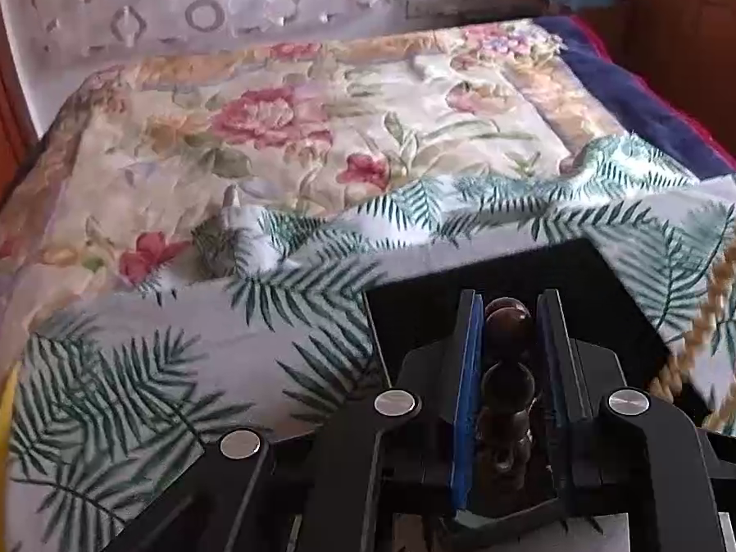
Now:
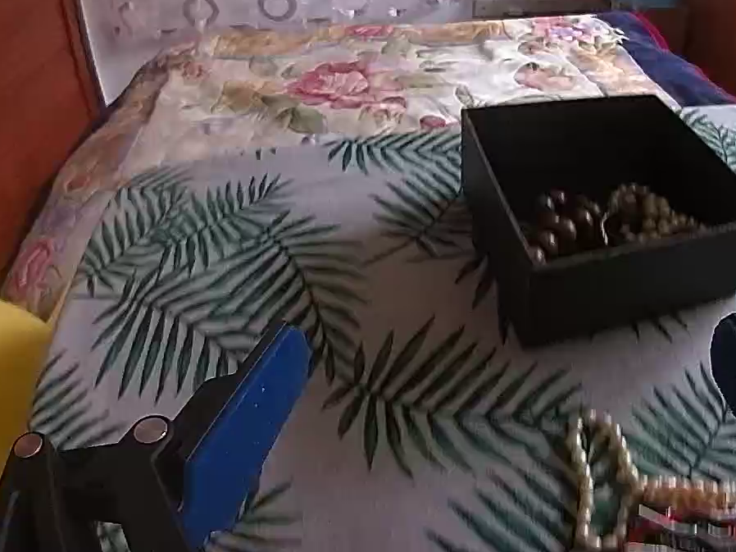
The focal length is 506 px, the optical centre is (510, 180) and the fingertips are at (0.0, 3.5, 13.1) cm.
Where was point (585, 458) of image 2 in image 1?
out of view
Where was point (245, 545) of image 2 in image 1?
out of view
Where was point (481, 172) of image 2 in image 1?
[381, 348]
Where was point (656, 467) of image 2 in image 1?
out of view
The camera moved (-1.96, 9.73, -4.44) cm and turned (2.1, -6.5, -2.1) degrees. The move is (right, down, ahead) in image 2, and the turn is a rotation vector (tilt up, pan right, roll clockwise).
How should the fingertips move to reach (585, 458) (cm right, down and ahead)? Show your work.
Same point in image 1: out of view, so can't triangulate
Estimated depth: about 17.4 cm
Right of the camera: about 2.9 cm
Down from the camera: about 10.8 cm
Offset = (right, down, depth) - fingertips = (2.9, 10.8, 17.4) - (0.0, 3.5, 13.1) = (2.9, 7.3, 4.3) cm
Between the fingers? no
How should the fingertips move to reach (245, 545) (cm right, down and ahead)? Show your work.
Same point in image 1: out of view, so can't triangulate
Estimated depth: about 13.1 cm
Right of the camera: about -9.8 cm
Down from the camera: about 13.5 cm
Offset = (right, down, depth) - fingertips = (-9.8, 13.5, 13.1) - (0.0, 3.5, 13.1) = (-9.8, 10.0, 0.0) cm
Between the fingers? no
